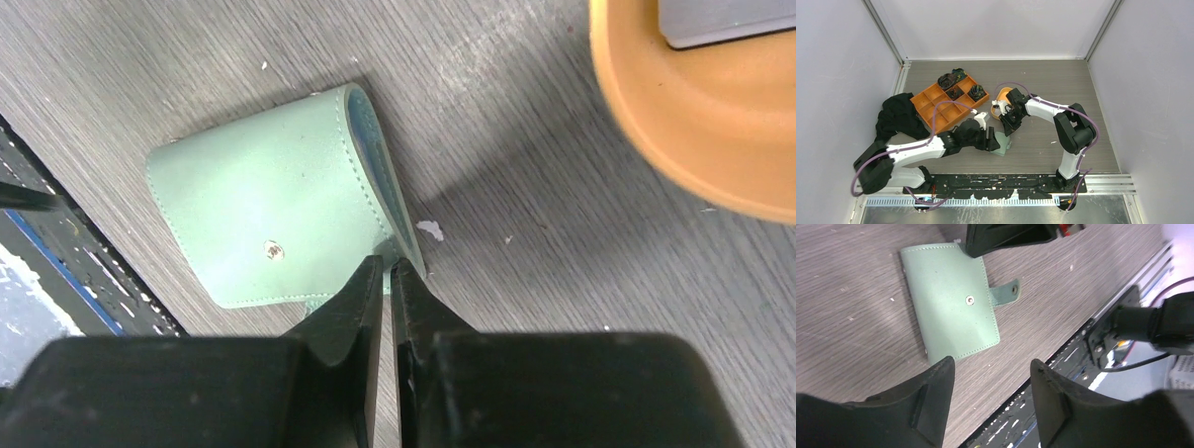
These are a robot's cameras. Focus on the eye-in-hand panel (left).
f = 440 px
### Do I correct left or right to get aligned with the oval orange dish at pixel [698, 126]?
Right

